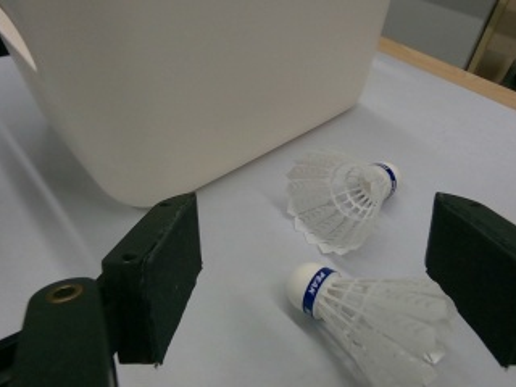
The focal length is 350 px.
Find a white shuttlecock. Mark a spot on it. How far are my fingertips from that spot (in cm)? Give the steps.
Where the fingertips would meet: pixel (310, 213), depth ≈ 11.2 cm
White shuttlecock: pixel (332, 195), depth ≈ 22.7 cm
Ahead = object depth − fingertip depth = 22.7 − 11.2 = 11.5 cm
Right of the fingertips ≈ 2.3 cm
Down from the fingertips ≈ -0.5 cm
Distance = √(ahead² + right² + down²) = √(11.5² + 2.3² + (-0.5)²) = 11.7 cm
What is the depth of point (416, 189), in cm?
26.0
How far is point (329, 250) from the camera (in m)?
0.216
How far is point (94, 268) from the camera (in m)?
0.197
